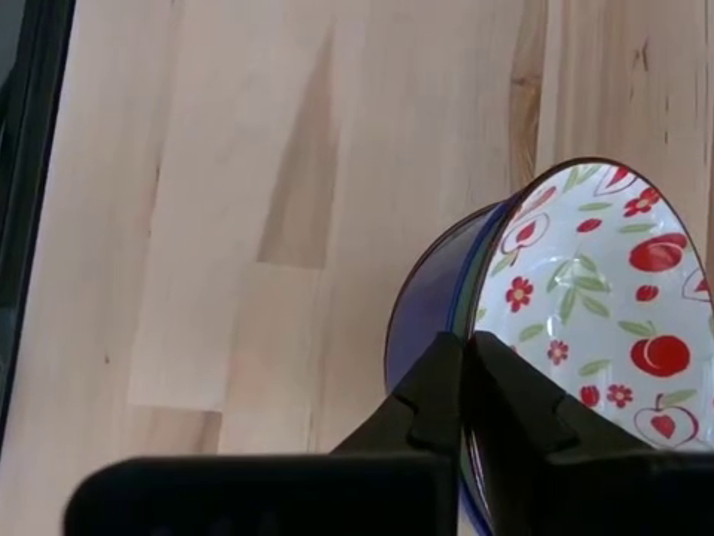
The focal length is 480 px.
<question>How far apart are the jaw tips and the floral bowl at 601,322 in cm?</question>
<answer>5.6</answer>
